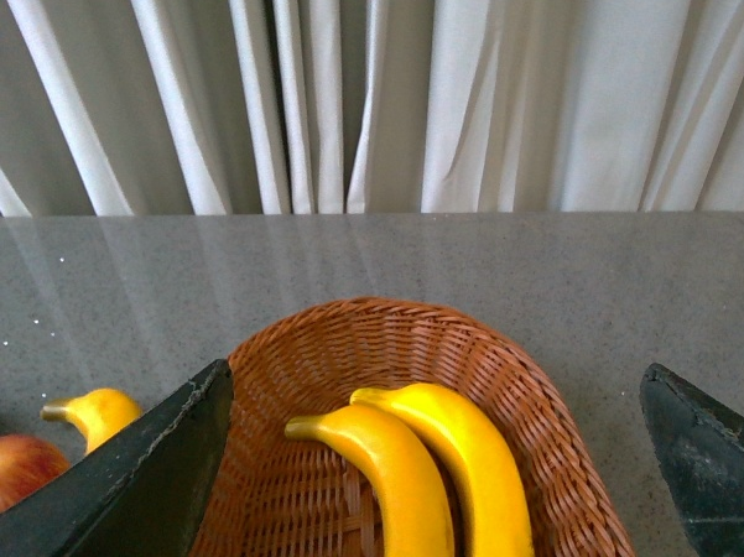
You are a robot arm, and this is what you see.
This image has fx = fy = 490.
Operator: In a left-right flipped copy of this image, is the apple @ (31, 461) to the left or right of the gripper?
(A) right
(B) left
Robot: (A) right
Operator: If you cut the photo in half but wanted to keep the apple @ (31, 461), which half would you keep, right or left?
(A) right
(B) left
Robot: (B) left
